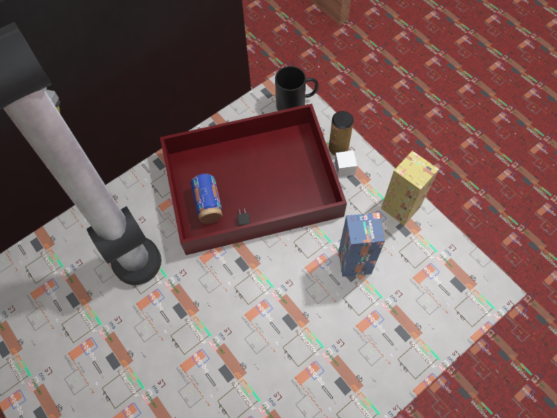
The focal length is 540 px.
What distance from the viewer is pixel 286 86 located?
1.484 meters

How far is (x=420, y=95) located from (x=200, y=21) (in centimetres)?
145.9

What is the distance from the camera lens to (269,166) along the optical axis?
1415 mm

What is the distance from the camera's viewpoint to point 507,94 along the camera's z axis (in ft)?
8.717

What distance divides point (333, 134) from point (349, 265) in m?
0.341

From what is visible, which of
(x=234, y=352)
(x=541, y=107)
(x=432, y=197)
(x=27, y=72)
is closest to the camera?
(x=27, y=72)

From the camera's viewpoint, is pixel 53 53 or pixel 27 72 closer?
pixel 27 72

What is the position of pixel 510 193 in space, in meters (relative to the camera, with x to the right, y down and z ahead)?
(1.032, -0.070, 2.421)

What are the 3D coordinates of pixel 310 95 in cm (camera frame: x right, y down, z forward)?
(8.8, -30.9, 147.7)

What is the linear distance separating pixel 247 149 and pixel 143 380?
2.054 feet

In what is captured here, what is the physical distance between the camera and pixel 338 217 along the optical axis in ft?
4.417

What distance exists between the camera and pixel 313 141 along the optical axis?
1.445m

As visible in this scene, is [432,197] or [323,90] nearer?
[432,197]

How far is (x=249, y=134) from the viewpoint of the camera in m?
1.452

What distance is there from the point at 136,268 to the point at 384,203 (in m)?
0.610

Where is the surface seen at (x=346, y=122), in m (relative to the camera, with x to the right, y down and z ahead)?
(0.164, -0.208, 1.312)

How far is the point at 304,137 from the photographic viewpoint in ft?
4.762

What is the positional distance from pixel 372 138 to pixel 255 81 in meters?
0.657

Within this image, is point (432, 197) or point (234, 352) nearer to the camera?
point (234, 352)

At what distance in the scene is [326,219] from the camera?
133.6 centimetres

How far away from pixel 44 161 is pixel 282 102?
0.694 m

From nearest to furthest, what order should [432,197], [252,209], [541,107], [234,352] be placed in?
[234,352]
[252,209]
[432,197]
[541,107]

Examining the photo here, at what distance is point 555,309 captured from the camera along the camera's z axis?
7.182 ft
